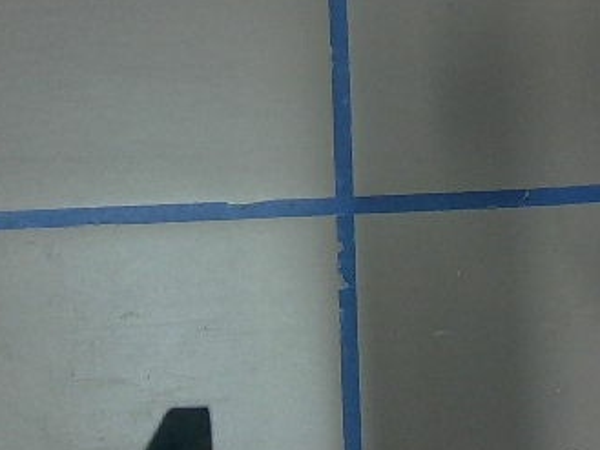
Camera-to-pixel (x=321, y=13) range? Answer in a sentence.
Measured from the camera, pixel (x=321, y=13) is 0.455 m away.
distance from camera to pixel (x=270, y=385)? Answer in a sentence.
From the viewpoint of this photo, pixel (x=270, y=385) is 0.488 m away.
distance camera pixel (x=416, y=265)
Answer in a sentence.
As far as I can tell, pixel (x=416, y=265) is 0.474 m from the camera.
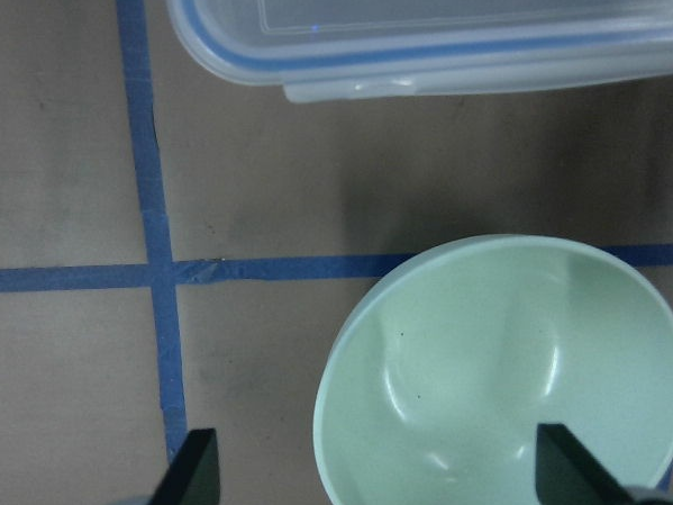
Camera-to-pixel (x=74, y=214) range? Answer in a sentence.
Measured from the camera, pixel (x=74, y=214) is 0.209 m away.
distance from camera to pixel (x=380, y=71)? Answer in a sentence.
From the viewpoint of this photo, pixel (x=380, y=71) is 0.131 m away.
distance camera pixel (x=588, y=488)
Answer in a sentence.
As far as I can tell, pixel (x=588, y=488) is 0.114 m from the camera.
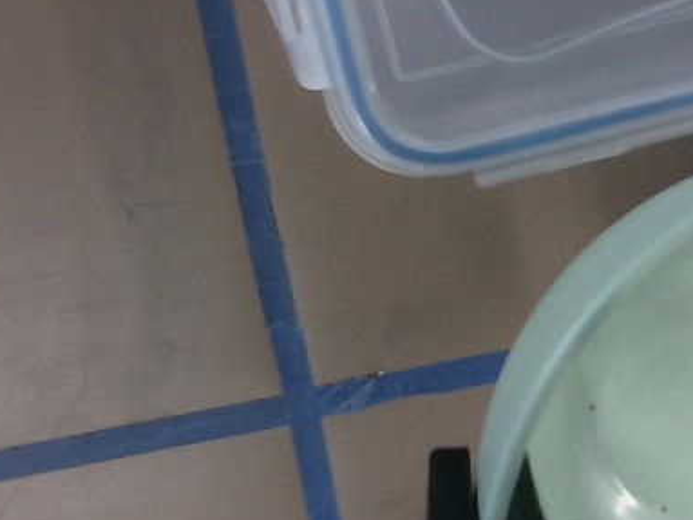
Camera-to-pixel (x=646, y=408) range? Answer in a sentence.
Measured from the camera, pixel (x=646, y=408) is 0.185 m away.
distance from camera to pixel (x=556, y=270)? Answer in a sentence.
From the viewpoint of this photo, pixel (x=556, y=270) is 0.262 m away.
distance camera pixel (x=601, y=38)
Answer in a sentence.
As far as I can tell, pixel (x=601, y=38) is 0.244 m from the camera.
